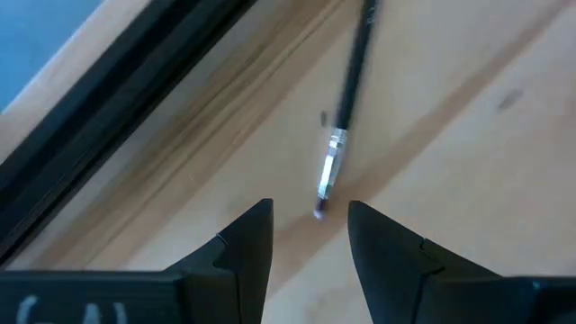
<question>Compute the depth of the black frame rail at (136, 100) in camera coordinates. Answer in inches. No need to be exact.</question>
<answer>That's 5 in.</answer>
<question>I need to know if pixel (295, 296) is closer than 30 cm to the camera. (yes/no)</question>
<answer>Yes.</answer>
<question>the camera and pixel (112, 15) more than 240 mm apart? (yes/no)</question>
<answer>No.</answer>
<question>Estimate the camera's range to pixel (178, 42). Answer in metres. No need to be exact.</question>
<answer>About 0.12 m from the camera.</answer>
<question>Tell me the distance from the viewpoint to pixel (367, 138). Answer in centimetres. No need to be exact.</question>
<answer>Approximately 13 cm.</answer>
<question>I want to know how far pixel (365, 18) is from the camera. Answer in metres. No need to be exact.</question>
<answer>Close to 0.13 m.</answer>
